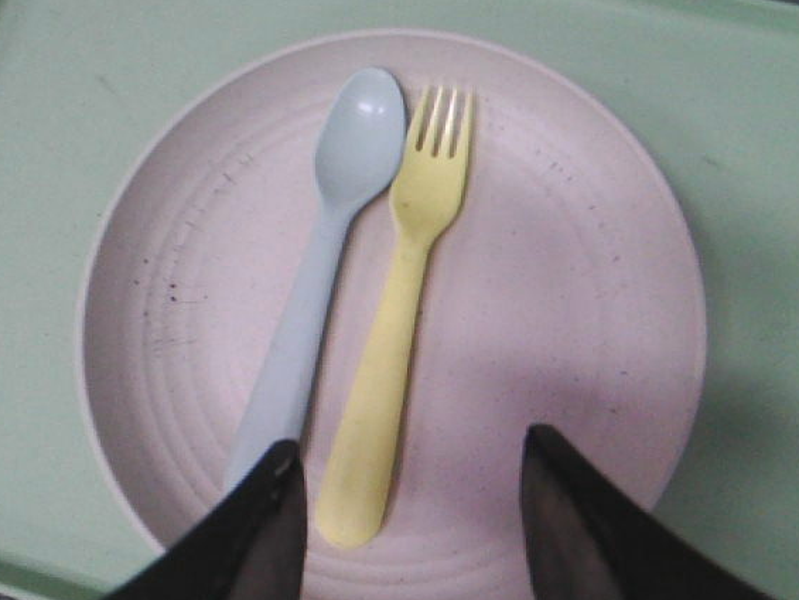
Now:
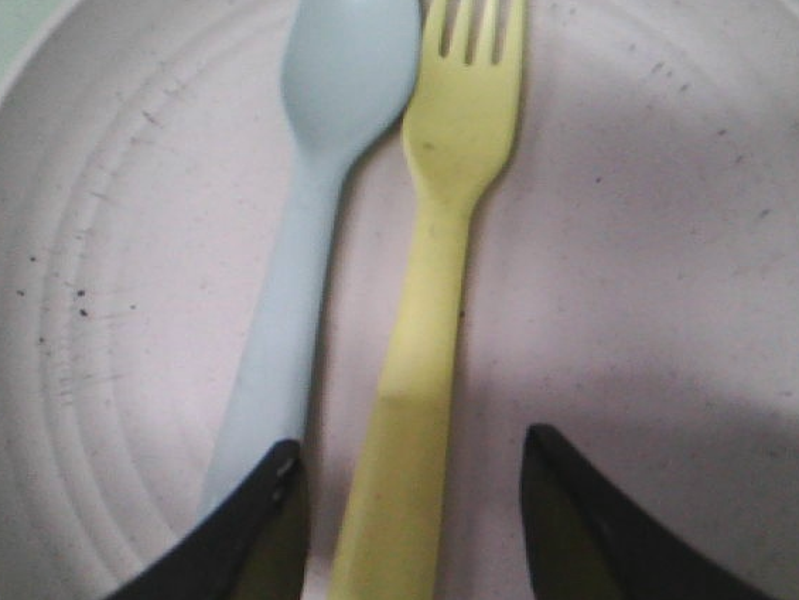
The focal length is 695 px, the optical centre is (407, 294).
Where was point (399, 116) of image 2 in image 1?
[388, 185]
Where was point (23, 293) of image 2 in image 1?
[137, 283]
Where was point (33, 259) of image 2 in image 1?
[146, 261]
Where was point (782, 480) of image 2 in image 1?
[617, 425]
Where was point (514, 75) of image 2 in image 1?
[462, 165]
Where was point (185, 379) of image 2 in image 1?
[236, 345]
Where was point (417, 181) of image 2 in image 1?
[397, 227]
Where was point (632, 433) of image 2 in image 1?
[525, 394]
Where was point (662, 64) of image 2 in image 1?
[556, 163]
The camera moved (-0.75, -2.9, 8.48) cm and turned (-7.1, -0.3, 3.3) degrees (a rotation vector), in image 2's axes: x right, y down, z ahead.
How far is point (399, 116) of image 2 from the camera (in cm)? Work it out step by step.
Same point in image 1: (388, 185)
Lens distortion: small
Without the rotation = (388, 185) rotated by (7.1, 0.3, -3.3) degrees = (382, 96)
Shift in y = 96 − 116 = -20 px
Pixels from centre = 96 − 294 = -198 px
Depth = (focal length × move down − pixels from centre × move ahead) ÷ shift = (695 × (-2.9) − (-198) × 8.48) ÷ (-20) = (-2015.5 − (-1679.04)) ÷ (-20) = -336.46 ÷ (-20) = 16.8 cm
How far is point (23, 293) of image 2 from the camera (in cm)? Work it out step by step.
Same point in image 1: (137, 283)
Lens distortion: small
Without the rotation = (137, 283) rotated by (7.1, 0.3, -3.3) degrees = (136, 212)
Shift in x = 136 − 23 = 113 px
Pixels from centre = 136 − 407 = -271 px
Depth = (focal length × move right − pixels from centre × move ahead) ÷ shift = (695 × (-0.75) − (-271) × 8.48) ÷ 113 = (-521.25 − (-2298.08)) ÷ 113 = 1776.83 ÷ 113 = 15.7 cm
